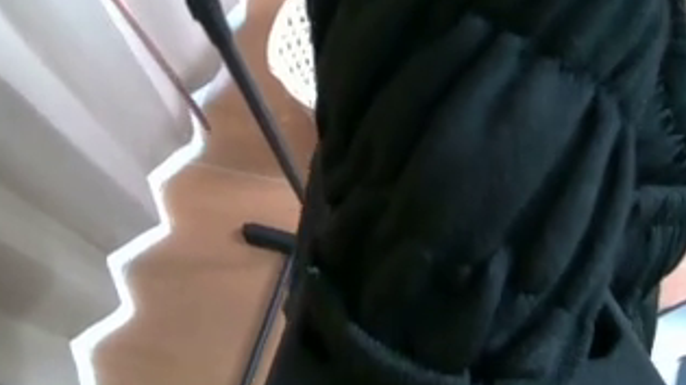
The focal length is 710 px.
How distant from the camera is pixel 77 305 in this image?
139.4 cm

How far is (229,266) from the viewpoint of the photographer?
4.989 feet

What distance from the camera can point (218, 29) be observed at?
0.78 m

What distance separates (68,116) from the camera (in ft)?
4.16

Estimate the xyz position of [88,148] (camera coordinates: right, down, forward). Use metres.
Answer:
(-0.464, -0.081, 1.315)

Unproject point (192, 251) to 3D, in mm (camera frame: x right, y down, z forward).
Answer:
(-324, 126, 1553)

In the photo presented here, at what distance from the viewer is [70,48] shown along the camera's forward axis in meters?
1.25

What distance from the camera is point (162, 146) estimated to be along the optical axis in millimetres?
1604

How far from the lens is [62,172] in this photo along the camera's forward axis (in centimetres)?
127.5

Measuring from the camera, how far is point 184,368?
1441mm

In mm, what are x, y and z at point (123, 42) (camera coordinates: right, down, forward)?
(-413, -284, 1347)

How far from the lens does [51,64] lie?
1233 millimetres
